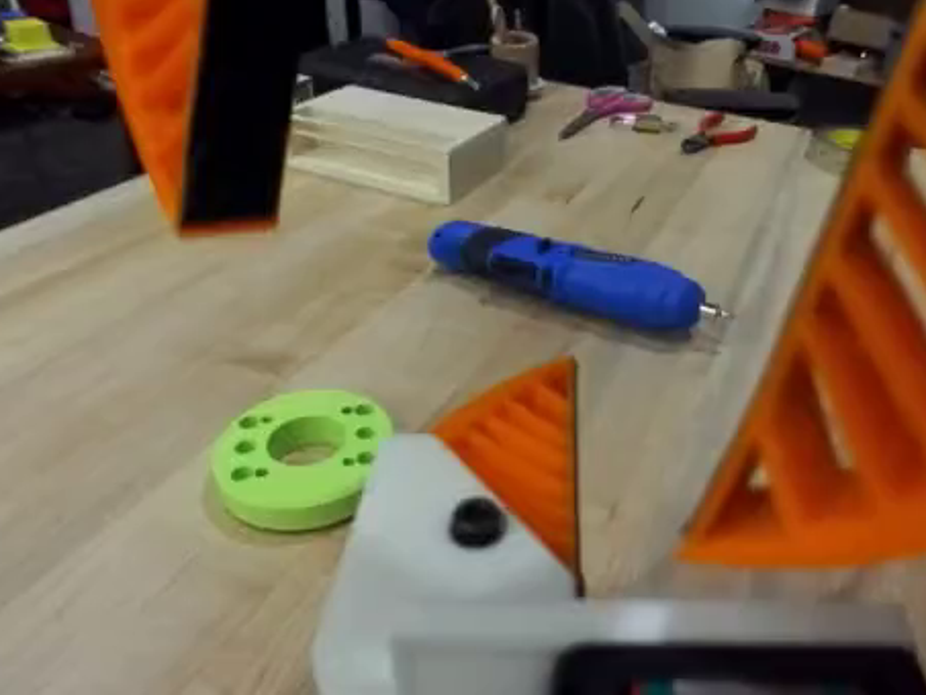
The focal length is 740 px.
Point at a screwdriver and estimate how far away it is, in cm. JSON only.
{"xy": [565, 283], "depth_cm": 51.1}
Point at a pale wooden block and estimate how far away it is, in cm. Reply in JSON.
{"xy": [401, 144], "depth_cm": 67.2}
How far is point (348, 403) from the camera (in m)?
0.399
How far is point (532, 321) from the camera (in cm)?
51.7
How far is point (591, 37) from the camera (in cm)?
155.7
